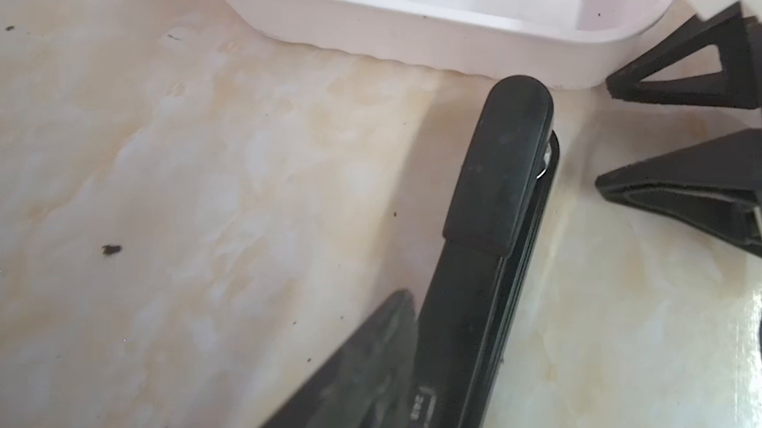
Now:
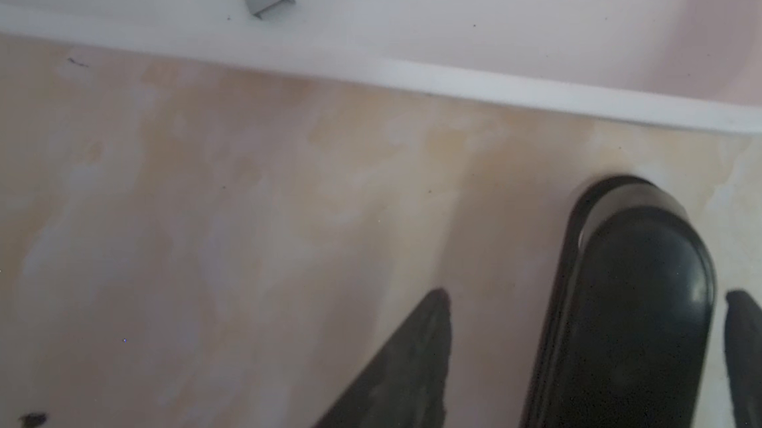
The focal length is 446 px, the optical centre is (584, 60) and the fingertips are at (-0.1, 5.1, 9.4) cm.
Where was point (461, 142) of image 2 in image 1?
[428, 97]
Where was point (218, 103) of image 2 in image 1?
[268, 66]
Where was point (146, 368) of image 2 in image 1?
[198, 220]
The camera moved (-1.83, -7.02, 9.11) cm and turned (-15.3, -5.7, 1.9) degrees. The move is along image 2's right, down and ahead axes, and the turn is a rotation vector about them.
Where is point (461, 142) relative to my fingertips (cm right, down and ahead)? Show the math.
In image 1: (428, 97)
Lens distortion: small
Without the rotation = (428, 97) rotated by (15.3, 5.7, -1.9) degrees = (474, -18)
Shift in y = -18 − 142 = -160 px
Pixels from centre = -18 − 60 = -78 px
Depth = (focal length × move down − pixels from centre × move ahead) / shift = (446 × (-7.02) − (-78) × 9.11) / (-160) = (-3130.92 − (-710.58)) / (-160) = -2420.34 / (-160) = 15.1 cm
Right of the camera ≈ -4.2 cm
Down from the camera ≈ 2.6 cm
From the fingertips = (right, down, depth) − fingertips = (-4.2, 2.6, 15.1) − (-0.1, 5.1, 9.4) = (-4.1, -2.5, 5.7) cm
Between the fingers? no
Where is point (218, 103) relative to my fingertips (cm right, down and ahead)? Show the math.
In image 1: (268, 66)
Lens distortion: small
Without the rotation = (268, 66) rotated by (15.3, 5.7, -1.9) degrees = (321, -43)
Shift in y = -43 − 103 = -146 px
Pixels from centre = -43 − 60 = -103 px
Depth = (focal length × move down − pixels from centre × move ahead) / shift = (446 × (-7.02) − (-103) × 9.11) / (-146) = (-3130.92 − (-938.33)) / (-146) = -2192.59 / (-146) = 15.0 cm
Right of the camera = (x − centre x) × depth / focal length = (218 − 584) × 15.0 / 446 = -12.3 cm
Down from the camera = (y − centre y) × depth / focal length = (103 − 60) × 15.0 / 446 = 1.4 cm
From the fingertips = (right, down, depth) − fingertips = (-12.3, 1.4, 15.0) − (-0.1, 5.1, 9.4) = (-12.2, -3.7, 5.6) cm
Between the fingers? no
